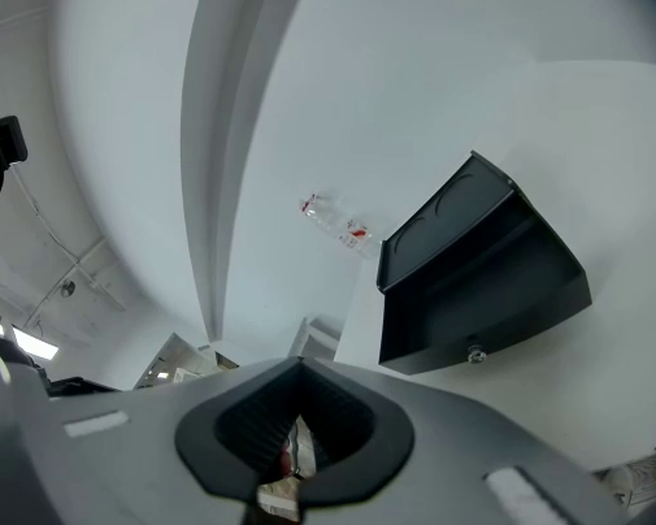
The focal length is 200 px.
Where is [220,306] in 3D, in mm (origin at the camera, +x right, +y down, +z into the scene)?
(-968, 398, 1586)

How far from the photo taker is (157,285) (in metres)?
1.521

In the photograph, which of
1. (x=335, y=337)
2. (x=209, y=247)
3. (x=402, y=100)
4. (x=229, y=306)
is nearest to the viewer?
(x=402, y=100)

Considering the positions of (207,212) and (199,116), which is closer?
(199,116)

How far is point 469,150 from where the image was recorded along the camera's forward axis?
1.347 ft

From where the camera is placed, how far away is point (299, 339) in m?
1.060

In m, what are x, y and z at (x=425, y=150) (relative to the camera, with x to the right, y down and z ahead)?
(0.257, -0.287, 0.452)

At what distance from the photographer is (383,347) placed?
0.259 metres

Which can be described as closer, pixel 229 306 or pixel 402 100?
pixel 402 100

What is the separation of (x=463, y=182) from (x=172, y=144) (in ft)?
2.540

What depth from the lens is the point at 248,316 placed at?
152.3cm

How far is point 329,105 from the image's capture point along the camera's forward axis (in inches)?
17.29

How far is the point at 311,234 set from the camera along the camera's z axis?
0.759m

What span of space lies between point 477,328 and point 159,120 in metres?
0.914

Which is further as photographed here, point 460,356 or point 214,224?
point 214,224

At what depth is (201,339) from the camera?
8.247 feet

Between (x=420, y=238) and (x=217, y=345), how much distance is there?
2974mm

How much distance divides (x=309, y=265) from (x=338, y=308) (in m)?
0.310

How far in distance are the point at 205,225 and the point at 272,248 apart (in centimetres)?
37.0

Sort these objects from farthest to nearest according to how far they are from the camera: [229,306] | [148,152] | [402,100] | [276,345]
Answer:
[276,345] > [229,306] > [148,152] > [402,100]

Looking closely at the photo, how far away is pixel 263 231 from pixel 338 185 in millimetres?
405

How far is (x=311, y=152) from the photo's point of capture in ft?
1.782

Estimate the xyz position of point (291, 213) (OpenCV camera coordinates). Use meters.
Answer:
(-0.134, -0.184, 0.717)
